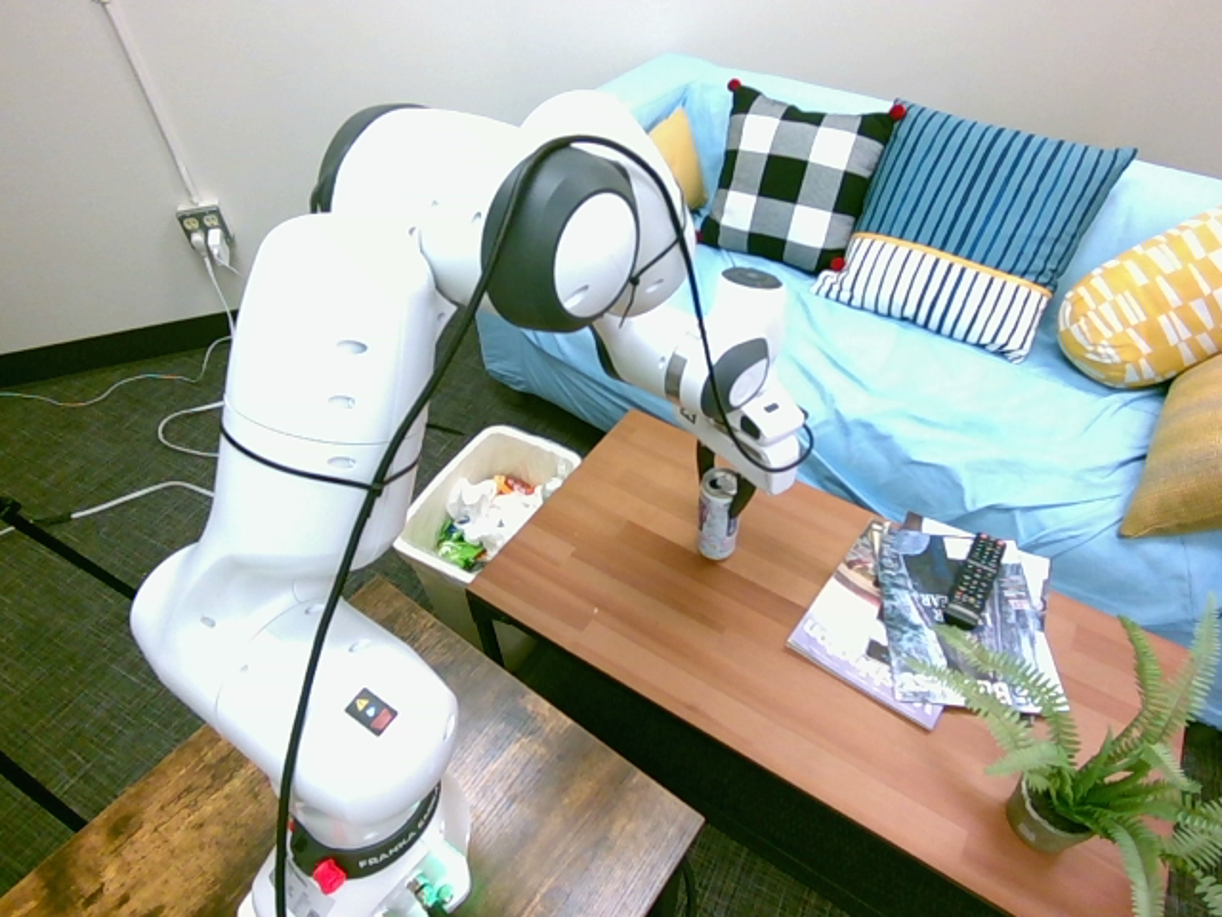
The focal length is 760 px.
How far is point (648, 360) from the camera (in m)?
0.809
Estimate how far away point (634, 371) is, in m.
0.826
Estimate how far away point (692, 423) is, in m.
1.011
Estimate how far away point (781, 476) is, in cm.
90.3
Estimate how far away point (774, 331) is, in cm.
83.5
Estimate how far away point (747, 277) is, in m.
0.809
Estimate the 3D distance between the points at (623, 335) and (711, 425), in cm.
21.8
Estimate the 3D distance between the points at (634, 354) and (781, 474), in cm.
23.6
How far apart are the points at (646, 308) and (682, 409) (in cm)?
41.2
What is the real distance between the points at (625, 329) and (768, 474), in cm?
25.3
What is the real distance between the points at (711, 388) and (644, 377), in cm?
8.2
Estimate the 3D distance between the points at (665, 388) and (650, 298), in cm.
21.9
